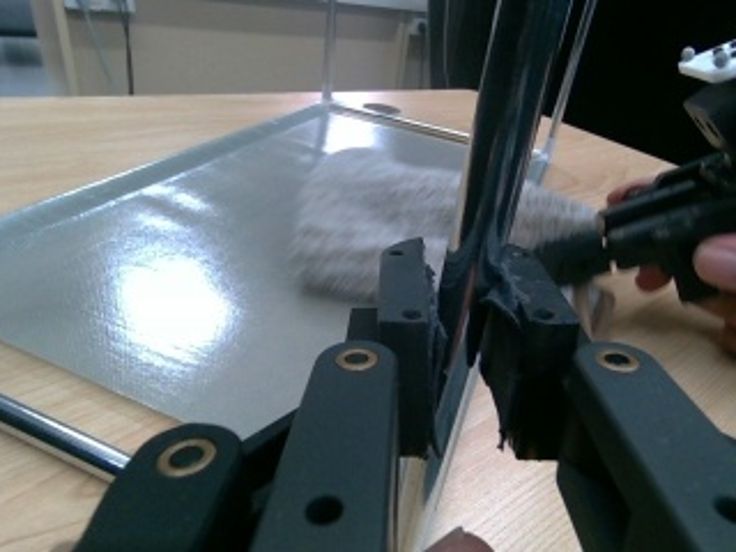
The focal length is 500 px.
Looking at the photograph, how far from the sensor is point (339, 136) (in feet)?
1.673

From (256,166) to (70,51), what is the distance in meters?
1.325

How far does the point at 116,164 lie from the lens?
390mm

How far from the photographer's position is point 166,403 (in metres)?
0.201

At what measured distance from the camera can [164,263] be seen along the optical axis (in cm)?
28.4

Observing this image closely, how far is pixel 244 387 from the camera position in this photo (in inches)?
8.35

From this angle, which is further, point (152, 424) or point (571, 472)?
point (152, 424)

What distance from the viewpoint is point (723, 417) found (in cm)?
22.2

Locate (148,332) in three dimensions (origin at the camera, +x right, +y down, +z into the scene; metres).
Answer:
(-0.099, 0.026, 0.234)

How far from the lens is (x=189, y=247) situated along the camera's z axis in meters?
0.300

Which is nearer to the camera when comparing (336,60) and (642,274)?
(642,274)

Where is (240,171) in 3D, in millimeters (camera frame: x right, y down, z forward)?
(-101, -83, 407)

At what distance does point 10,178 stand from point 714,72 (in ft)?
1.351

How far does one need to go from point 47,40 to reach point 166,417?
1.785 meters

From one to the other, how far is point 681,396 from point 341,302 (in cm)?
21.5

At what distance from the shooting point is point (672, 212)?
22.0cm

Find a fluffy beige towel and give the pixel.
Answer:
[366,212]
